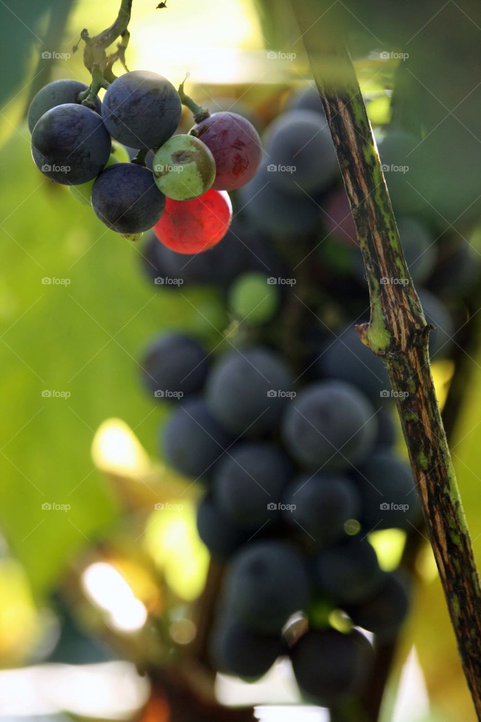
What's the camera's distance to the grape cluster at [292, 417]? About 20 cm.
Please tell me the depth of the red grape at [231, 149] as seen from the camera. About 15 cm.
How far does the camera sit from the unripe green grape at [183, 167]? About 14 cm.
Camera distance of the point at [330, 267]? About 21 cm.
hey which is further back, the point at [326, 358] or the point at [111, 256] The point at [111, 256].
